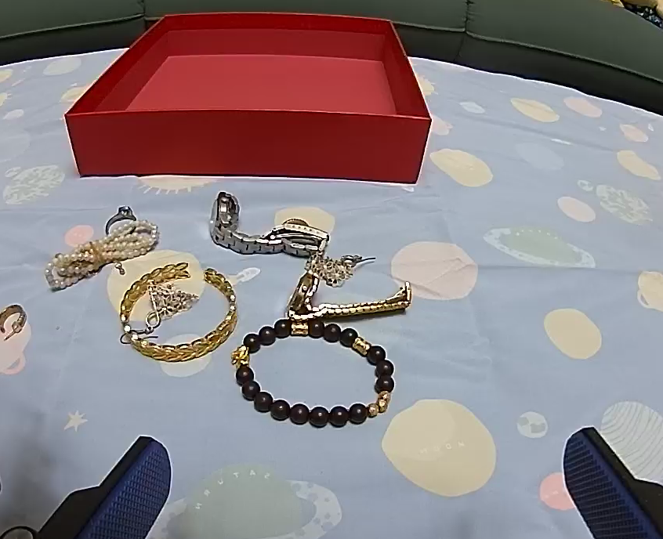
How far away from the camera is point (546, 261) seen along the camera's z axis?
0.892ft

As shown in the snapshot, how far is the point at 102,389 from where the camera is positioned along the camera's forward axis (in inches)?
7.63

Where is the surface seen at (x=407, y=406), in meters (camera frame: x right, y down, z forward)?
(0.032, 0.058, 0.199)

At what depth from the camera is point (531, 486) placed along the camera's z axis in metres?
0.17

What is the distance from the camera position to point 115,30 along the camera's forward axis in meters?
0.92

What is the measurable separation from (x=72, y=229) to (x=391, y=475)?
0.761 ft

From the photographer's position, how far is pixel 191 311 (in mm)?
230

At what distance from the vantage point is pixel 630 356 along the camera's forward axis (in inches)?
8.76

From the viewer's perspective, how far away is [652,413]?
196 millimetres

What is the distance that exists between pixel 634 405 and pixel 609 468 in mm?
154

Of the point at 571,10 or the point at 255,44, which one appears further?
the point at 571,10

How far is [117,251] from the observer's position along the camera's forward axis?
25.0 centimetres

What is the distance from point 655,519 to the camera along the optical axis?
6.2cm

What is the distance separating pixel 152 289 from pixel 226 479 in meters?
0.11

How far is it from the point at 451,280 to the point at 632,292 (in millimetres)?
122

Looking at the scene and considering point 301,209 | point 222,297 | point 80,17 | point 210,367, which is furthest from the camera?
point 80,17

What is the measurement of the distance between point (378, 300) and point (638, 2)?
1423mm

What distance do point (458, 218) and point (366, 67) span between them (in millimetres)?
251

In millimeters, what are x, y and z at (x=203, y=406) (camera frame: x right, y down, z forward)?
(-55, 57, 193)

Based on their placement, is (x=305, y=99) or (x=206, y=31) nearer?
(x=305, y=99)

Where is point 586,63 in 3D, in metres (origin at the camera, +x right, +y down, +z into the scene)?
(0.567, -0.477, 0.911)

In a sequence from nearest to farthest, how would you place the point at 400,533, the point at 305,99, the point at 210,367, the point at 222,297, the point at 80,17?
1. the point at 400,533
2. the point at 210,367
3. the point at 222,297
4. the point at 305,99
5. the point at 80,17
